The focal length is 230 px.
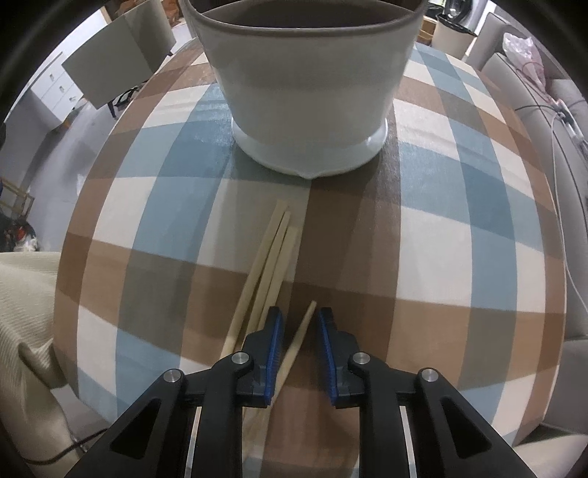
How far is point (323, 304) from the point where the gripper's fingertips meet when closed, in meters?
0.015

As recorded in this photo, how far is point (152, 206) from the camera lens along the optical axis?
0.147 metres

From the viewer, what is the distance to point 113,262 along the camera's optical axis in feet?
0.451

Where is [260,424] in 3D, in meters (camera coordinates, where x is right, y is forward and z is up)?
(-0.025, 0.113, -0.106)

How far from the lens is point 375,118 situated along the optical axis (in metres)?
0.102

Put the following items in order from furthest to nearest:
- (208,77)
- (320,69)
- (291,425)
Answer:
(208,77) → (291,425) → (320,69)

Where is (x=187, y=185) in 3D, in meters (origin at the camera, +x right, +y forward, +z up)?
(-0.084, 0.150, 0.053)

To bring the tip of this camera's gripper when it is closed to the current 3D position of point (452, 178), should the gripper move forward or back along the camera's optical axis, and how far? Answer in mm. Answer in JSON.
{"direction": "forward", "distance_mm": 21}

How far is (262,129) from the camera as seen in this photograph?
0.351 ft

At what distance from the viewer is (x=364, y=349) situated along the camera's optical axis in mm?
124

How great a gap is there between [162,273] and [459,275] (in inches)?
8.18

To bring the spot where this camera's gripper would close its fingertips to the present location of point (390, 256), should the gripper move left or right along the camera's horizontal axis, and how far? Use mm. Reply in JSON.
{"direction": "right", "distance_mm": 56}

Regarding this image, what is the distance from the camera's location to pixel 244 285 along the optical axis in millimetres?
133

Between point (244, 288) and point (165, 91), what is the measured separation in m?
0.261

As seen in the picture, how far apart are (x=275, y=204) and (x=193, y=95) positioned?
0.567 ft

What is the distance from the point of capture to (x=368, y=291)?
0.432 ft

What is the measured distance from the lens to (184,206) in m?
0.146

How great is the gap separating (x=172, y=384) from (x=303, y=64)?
0.123 meters

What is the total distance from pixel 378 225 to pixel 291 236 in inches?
2.23

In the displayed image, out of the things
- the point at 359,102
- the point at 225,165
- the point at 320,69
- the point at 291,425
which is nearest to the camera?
the point at 320,69

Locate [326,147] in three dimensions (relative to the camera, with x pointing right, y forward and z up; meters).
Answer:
(0.015, 0.116, 0.061)

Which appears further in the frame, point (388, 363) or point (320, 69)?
point (388, 363)

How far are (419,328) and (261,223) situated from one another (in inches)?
4.82

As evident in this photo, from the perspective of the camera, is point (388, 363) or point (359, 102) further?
point (388, 363)

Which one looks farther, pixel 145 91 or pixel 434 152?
pixel 145 91

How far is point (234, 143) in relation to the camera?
15.8 centimetres

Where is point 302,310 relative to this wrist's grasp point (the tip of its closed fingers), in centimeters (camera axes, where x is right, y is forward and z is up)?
(0.0, 0.0, 0.5)
